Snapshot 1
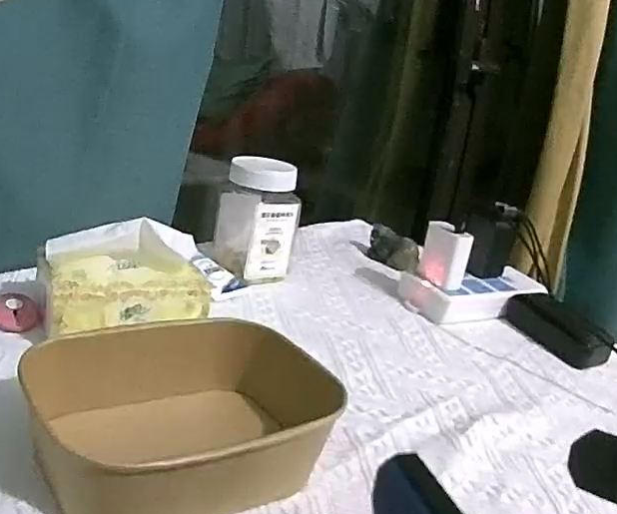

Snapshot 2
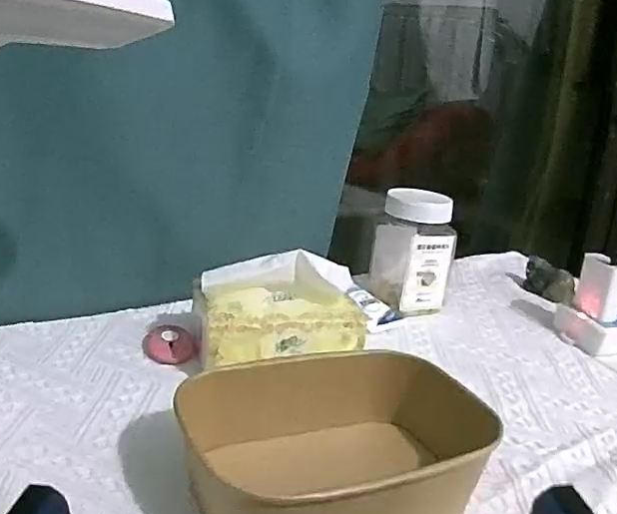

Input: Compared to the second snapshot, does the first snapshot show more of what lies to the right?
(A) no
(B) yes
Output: B
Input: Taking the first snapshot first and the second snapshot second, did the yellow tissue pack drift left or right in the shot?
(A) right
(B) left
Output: A
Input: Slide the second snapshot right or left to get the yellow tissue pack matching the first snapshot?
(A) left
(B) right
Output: A
